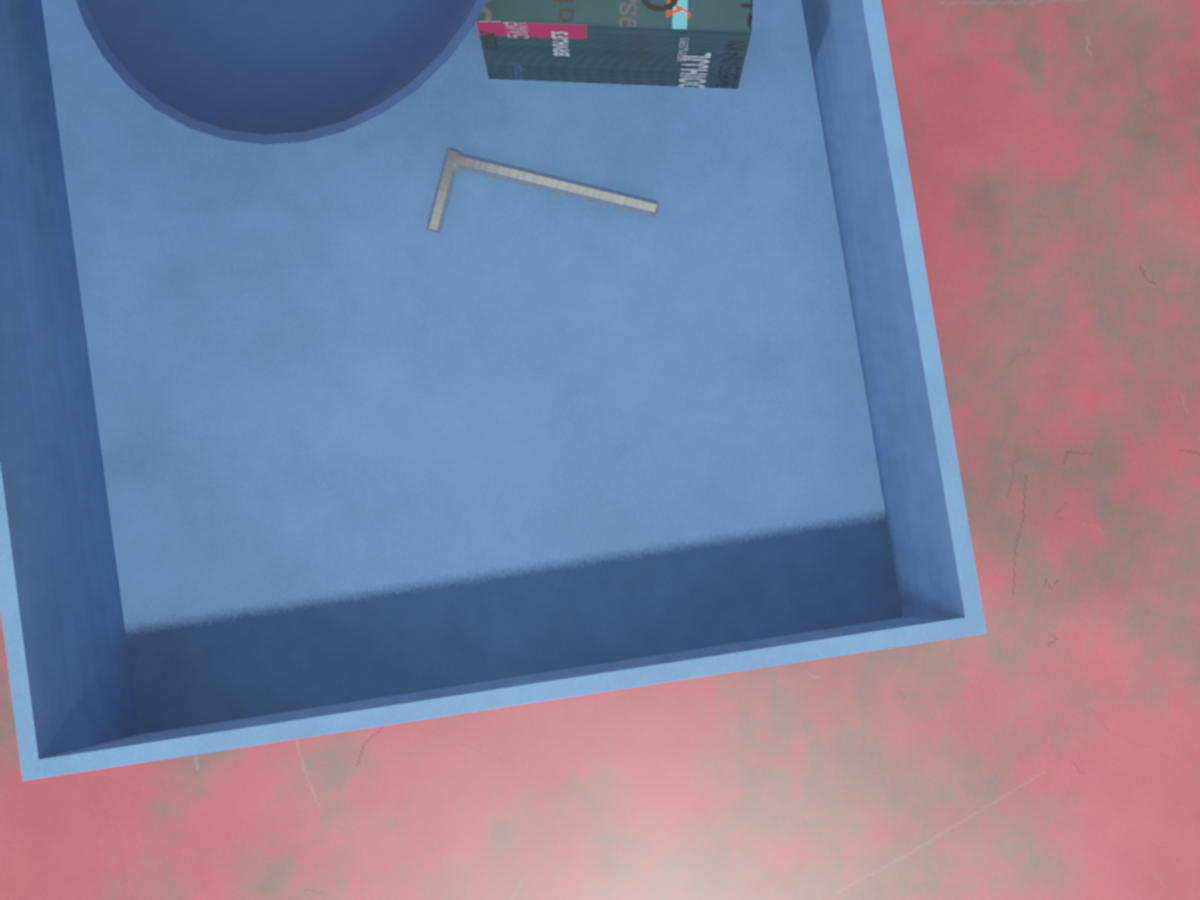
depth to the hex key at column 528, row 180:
0.67 metres.
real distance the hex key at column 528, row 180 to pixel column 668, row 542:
0.13 metres.
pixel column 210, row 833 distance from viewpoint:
0.66 metres.
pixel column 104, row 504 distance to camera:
0.66 metres.
